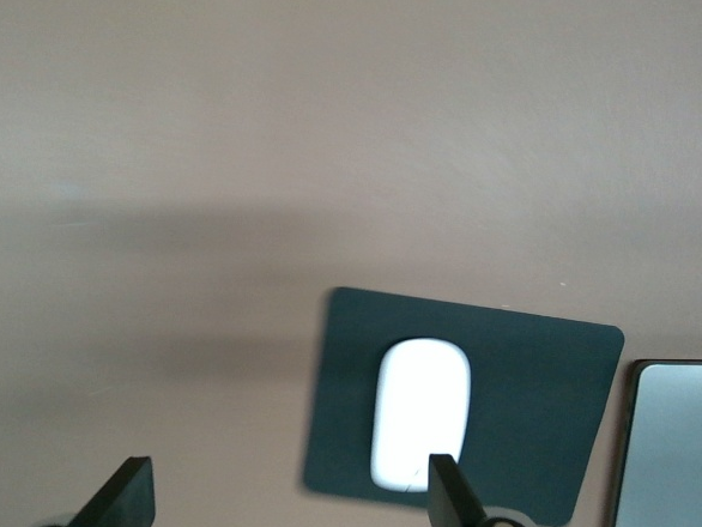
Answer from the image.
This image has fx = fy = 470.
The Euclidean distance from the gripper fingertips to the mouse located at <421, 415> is 7 in.
